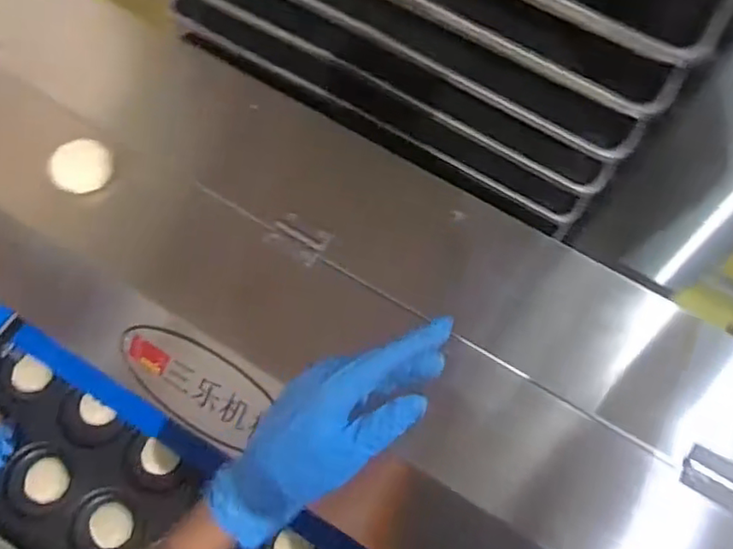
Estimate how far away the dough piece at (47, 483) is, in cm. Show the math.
Opposite edges: (46, 456), (46, 504)
Real span ~ 6.7 cm
Span in pixels = 504 - 456 = 48 px
Focal length ~ 620 px
Depth = focal length * real span / span in pixels = 620 * 6.7 / 48 = 86.5 cm
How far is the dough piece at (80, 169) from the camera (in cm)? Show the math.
Opposite edges: (47, 166), (113, 166)
Real span ~ 6.6 cm
Span in pixels = 113 - 47 = 66 px
Depth = focal length * real span / span in pixels = 620 * 6.6 / 66 = 62.0 cm
